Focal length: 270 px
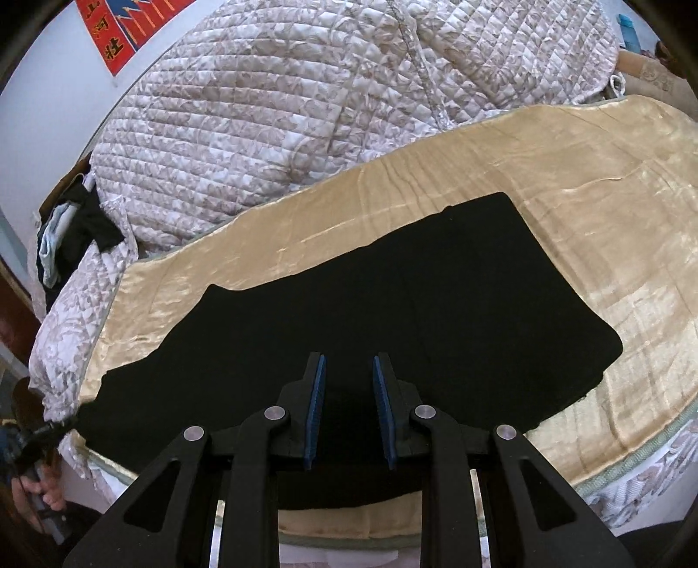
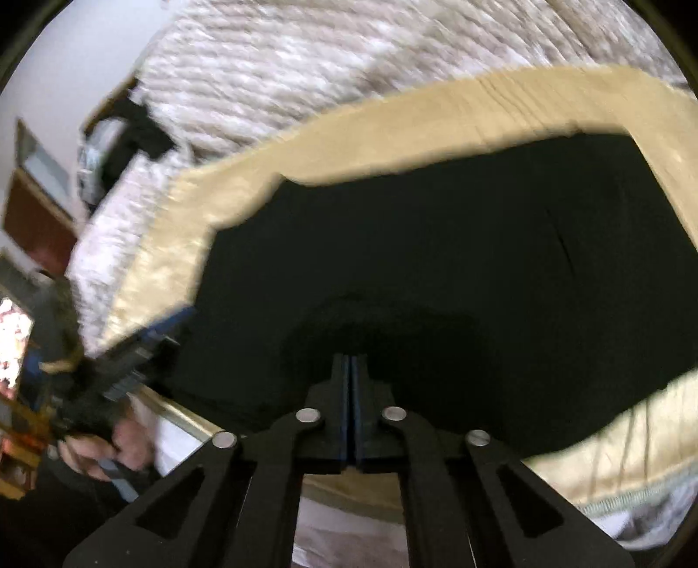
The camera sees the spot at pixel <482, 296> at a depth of 12.6 cm.
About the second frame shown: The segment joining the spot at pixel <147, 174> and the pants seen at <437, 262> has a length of 62.8 cm.
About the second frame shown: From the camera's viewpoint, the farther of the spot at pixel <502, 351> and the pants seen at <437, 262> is the pants seen at <437, 262>.
